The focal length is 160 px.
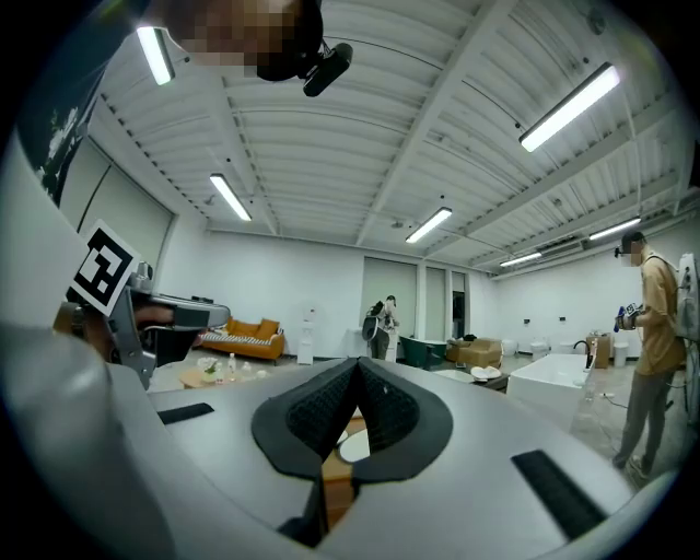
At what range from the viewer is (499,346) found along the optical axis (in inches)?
106.17

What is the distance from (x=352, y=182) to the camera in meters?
2.070

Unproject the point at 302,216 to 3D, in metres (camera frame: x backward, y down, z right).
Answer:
(-2.986, -1.223, -1.102)

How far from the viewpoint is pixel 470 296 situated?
4.391 meters

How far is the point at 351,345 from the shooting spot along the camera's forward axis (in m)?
3.062

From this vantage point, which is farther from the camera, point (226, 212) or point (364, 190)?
point (226, 212)

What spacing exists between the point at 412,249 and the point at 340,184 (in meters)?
2.555

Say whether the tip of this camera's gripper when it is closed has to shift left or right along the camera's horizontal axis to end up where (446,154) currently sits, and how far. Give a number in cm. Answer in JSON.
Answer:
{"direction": "right", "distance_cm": 96.0}

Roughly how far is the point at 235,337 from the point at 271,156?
2998 millimetres

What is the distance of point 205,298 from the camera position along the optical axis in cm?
286.9

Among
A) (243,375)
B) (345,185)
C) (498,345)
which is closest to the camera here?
(243,375)

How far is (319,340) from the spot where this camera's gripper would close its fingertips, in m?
3.568

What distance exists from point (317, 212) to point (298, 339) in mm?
2574

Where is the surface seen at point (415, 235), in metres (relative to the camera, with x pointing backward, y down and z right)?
(-2.725, -0.752, 0.955)

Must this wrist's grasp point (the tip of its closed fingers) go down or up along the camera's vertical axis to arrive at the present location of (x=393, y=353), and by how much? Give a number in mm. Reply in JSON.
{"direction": "down", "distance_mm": 1482}

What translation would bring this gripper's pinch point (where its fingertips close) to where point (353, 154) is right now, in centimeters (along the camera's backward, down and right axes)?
(-151.3, -146.7, -5.9)

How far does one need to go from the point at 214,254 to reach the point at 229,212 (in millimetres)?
1056

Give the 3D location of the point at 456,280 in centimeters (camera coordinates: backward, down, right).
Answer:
(-460.7, 3.7, 293.7)

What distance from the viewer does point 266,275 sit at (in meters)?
3.333

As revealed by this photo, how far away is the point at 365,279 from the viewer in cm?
391.0

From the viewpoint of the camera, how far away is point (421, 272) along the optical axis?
4.211 m

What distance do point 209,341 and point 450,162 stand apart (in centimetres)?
457.3

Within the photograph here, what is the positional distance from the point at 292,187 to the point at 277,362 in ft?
9.925

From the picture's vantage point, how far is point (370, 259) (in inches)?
158.59

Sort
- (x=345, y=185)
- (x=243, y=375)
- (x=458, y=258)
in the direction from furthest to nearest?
1. (x=458, y=258)
2. (x=345, y=185)
3. (x=243, y=375)

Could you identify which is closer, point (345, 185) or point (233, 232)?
point (345, 185)
